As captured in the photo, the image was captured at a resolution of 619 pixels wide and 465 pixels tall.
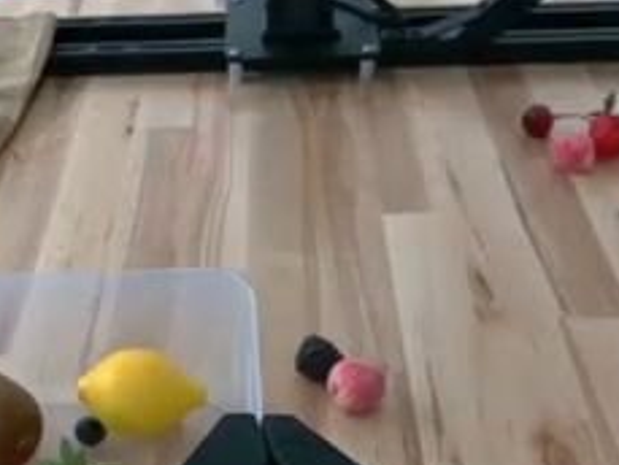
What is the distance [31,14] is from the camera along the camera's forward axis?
0.772m

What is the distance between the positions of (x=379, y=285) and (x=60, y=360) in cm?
19.3

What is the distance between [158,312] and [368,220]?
16.0cm

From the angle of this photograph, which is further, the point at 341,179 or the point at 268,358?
the point at 341,179

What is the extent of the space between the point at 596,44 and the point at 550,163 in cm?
18.0

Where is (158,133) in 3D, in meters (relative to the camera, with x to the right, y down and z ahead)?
(-0.116, -0.074, 0.664)

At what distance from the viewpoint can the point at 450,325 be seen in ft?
1.659

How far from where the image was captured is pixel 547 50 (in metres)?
0.771

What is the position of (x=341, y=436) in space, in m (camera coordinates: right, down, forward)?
(0.015, 0.102, 0.437)

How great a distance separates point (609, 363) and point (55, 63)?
50.2 cm

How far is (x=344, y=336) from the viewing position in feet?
1.618

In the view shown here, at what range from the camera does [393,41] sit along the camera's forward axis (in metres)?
0.751

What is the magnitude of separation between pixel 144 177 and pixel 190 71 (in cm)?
16.5

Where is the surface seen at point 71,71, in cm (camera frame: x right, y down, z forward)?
(-20.4, -13.7, 74.1)

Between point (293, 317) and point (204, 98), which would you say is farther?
point (204, 98)

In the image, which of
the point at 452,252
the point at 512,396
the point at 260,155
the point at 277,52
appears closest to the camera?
the point at 512,396

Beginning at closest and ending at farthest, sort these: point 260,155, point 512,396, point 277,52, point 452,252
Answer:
point 512,396 → point 452,252 → point 260,155 → point 277,52

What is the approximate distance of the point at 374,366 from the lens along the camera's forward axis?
1.480 feet

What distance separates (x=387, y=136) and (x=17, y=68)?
30.7 cm

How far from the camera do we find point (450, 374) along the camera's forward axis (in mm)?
474

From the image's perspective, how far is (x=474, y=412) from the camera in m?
0.454

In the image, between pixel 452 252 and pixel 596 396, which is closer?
pixel 596 396

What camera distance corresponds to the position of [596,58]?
30.42 inches
